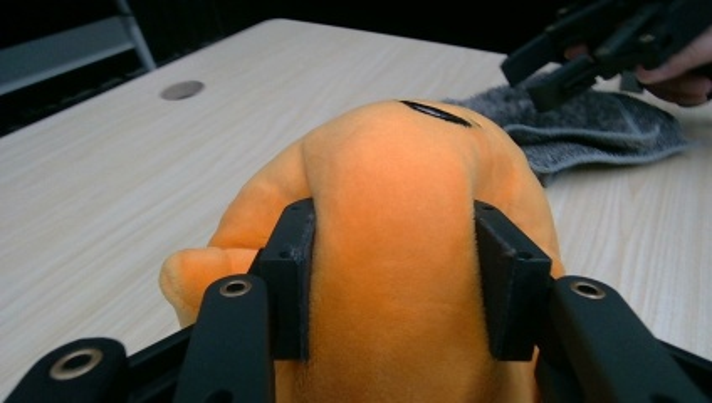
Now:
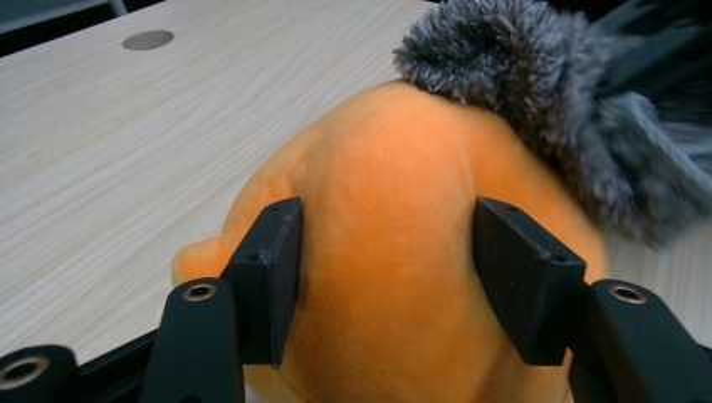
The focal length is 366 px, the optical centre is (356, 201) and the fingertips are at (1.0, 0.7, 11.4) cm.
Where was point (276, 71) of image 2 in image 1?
[295, 113]
